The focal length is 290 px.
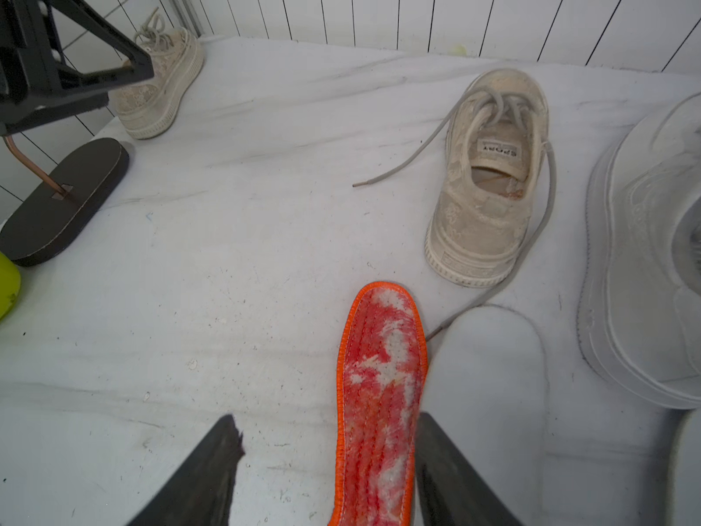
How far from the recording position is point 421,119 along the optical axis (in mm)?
413

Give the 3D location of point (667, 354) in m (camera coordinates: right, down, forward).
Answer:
(0.188, 0.051, 0.195)

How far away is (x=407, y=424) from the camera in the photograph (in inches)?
8.95

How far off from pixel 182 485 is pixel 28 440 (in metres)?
0.351

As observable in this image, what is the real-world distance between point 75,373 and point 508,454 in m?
0.405

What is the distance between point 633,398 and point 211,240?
411 mm

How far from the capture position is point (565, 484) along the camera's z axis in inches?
8.41

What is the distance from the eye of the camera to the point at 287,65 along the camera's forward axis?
52.8cm

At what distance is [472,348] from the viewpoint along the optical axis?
26.0 centimetres

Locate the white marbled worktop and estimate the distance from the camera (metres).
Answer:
(210, 272), 0.325 metres

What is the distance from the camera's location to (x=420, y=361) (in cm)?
25.0

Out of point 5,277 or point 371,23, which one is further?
point 371,23

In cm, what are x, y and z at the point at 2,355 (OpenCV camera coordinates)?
(-39.8, 9.9, 29.9)

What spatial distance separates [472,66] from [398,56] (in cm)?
12.0

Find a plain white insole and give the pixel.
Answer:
(488, 387)

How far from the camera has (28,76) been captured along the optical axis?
0.149 meters

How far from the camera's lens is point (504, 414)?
0.769ft

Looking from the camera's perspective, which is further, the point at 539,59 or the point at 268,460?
the point at 539,59

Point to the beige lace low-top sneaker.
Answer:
(488, 182)
